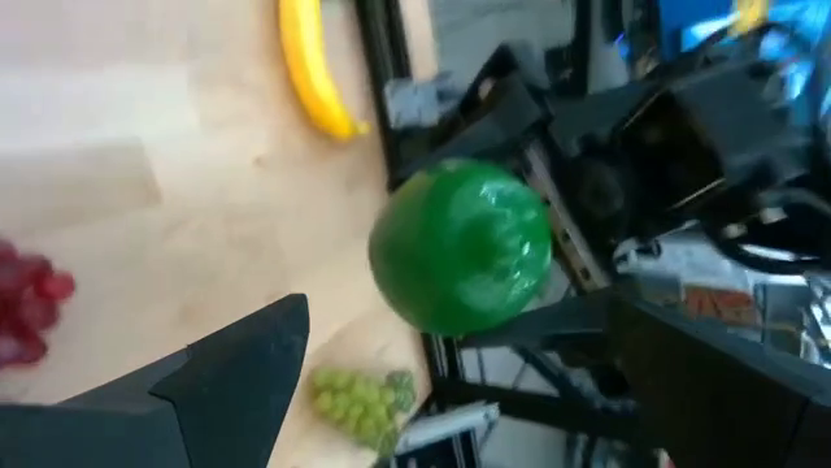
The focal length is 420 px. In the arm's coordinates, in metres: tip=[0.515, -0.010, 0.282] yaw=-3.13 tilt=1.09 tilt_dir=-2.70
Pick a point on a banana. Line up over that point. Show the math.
Banana: at (309, 52)
Going straight down, the gripper lands at: (54, 280)
Offset right in the image ~ 0.185 m
Offset up in the image ~ 0.202 m
Image right, in the arm's axes = (cos(yaw), sin(yaw)) = (cos(-3.13), sin(-3.13)) = (-1.000, -0.012)
Image up, in the arm's axes = (-sin(yaw), cos(yaw)) = (0.012, -1.000)
Move = offset right * image right + offset up * image up = 0.185 * (-1.000, -0.012) + 0.202 * (0.012, -1.000) = (-0.183, -0.204) m
Target = tip + move = (0.515, -0.010) + (-0.183, -0.204) = (0.332, -0.214) m
Distance to move = sqrt((-0.183)**2 + (-0.204)**2) = 0.274 m
Lined up before the move (within 0.02 m)? 0.274 >= 0.02, so no
